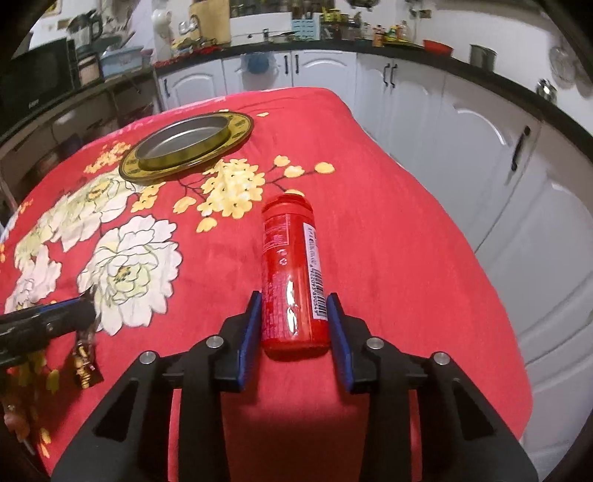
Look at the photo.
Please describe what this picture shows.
The picture shows a black gripper positioned around a red cylindrical container on a table covered with a red floral cloth, in a kitchen with white cabinets.

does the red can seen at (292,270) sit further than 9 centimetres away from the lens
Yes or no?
yes

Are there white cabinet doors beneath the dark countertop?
Yes, there are white cabinet doors beneath the dark countertop.

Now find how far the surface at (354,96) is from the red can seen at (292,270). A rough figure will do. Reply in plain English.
Between the red can seen at (292,270) and the surface at (354,96), the distance is 150 centimetres.

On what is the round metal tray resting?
On the red floral cloth

